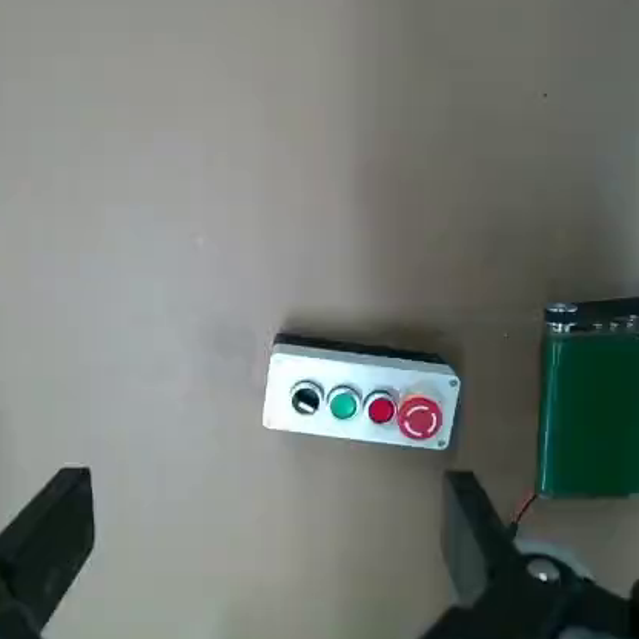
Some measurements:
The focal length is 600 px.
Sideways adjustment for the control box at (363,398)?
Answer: right 5.5 cm
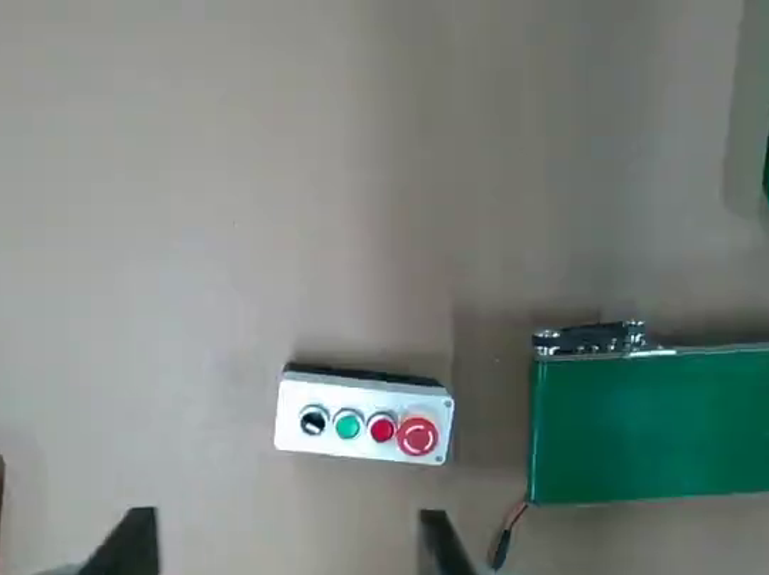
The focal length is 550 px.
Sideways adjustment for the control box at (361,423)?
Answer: right 4.1 cm
